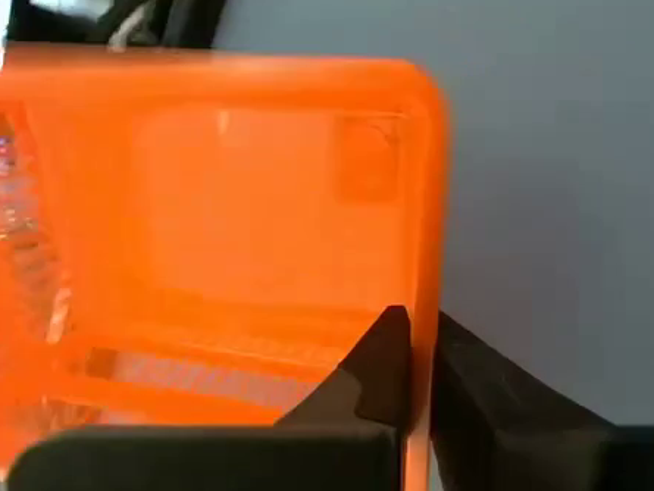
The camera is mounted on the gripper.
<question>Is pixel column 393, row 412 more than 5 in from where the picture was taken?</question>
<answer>no</answer>
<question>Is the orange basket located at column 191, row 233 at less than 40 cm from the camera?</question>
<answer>yes</answer>
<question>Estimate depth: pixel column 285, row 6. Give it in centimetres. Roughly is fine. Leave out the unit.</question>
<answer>22</answer>
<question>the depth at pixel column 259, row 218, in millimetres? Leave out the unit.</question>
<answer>170</answer>
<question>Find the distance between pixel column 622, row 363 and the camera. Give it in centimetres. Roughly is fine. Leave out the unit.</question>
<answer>10</answer>
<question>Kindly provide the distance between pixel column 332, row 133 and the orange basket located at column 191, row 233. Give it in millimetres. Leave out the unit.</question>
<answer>63</answer>
